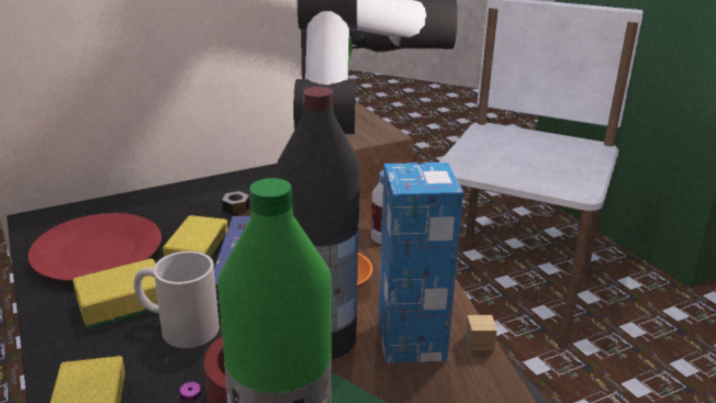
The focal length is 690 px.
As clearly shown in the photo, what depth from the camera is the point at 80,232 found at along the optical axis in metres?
1.027

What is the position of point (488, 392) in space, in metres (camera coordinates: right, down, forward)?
(0.141, 0.208, 0.758)

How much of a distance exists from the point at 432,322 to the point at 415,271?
0.235ft

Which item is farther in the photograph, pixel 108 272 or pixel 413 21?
pixel 413 21

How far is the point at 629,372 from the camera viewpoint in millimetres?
1849

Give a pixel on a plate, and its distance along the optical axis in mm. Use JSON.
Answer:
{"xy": [93, 245], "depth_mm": 1002}

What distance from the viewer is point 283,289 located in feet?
1.631

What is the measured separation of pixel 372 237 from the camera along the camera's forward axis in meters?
1.035

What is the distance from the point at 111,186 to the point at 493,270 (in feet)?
4.698

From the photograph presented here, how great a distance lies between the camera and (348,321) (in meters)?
0.788

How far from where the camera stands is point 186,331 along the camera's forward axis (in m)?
0.802

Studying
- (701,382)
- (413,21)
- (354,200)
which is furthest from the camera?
(701,382)

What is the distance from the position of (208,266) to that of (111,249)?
247 mm

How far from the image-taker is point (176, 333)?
0.804 meters

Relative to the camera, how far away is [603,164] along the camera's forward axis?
1.910 m

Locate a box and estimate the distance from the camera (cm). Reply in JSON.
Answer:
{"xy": [418, 260], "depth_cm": 73.2}

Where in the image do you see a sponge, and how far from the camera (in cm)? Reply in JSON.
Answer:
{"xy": [113, 294], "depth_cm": 83.9}

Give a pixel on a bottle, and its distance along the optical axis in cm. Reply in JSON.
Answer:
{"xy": [327, 204], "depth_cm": 70.0}

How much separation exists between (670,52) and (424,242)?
5.503ft

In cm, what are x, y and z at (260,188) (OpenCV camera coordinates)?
(-7.1, -1.0, 49.6)
